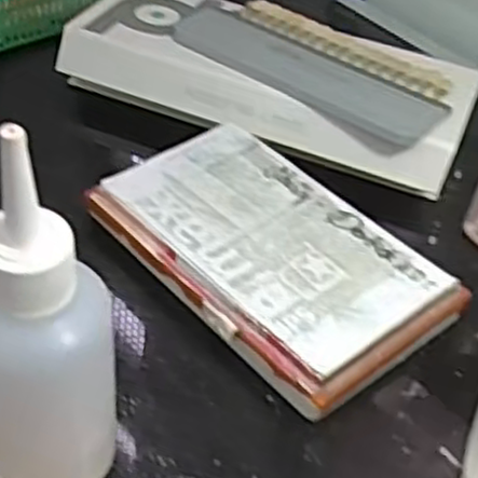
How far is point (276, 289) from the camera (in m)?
0.349
